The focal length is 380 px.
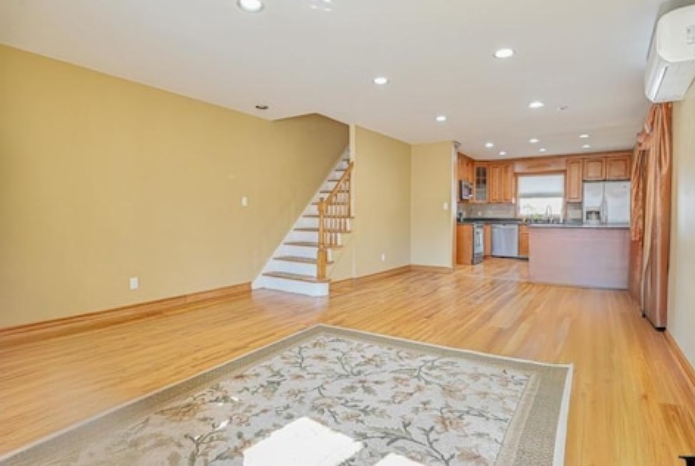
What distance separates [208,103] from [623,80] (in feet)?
14.7

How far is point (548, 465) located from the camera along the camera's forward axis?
162 cm

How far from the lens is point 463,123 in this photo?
18.2 feet

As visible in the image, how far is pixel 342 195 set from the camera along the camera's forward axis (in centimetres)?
600

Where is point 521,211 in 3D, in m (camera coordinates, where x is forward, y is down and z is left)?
(9.36, -0.54, -4.26)

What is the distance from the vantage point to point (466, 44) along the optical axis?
301 cm

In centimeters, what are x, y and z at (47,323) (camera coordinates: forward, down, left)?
(335, 78, 259)

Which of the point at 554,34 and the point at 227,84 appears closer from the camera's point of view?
the point at 554,34

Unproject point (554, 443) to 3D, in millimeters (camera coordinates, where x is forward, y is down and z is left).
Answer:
(1780, 956, -945)

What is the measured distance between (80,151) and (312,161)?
3.52m

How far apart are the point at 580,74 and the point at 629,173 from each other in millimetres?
5362

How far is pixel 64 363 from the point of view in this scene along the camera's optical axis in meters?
2.75

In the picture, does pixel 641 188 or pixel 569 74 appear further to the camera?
pixel 641 188

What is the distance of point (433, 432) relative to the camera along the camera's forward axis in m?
1.87

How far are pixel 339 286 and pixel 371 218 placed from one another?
4.11 feet

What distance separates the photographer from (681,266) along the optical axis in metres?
2.75

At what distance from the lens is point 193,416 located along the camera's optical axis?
79.5 inches

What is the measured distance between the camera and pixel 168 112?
421 cm

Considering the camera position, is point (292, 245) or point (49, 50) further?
point (292, 245)

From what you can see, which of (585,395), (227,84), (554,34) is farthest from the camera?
(227,84)

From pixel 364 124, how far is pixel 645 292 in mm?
3958

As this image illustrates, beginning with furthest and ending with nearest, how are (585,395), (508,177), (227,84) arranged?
1. (508,177)
2. (227,84)
3. (585,395)

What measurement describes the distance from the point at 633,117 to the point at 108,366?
6492 millimetres
